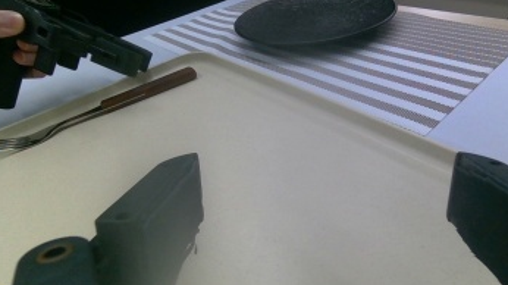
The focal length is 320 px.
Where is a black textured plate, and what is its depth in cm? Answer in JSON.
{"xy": [314, 16], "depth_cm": 43.7}
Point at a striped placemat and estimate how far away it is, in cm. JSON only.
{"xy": [401, 72], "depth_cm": 30.3}
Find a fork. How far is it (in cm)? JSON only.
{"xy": [9, 144], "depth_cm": 28.3}
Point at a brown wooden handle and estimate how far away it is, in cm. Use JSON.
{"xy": [185, 75], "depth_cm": 33.7}
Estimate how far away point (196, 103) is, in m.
0.303
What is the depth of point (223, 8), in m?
0.555
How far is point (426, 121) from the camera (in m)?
0.242
